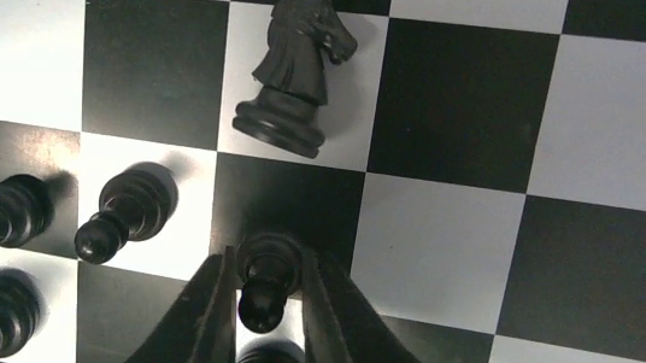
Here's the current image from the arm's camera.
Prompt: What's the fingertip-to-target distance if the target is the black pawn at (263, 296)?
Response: 11 millimeters

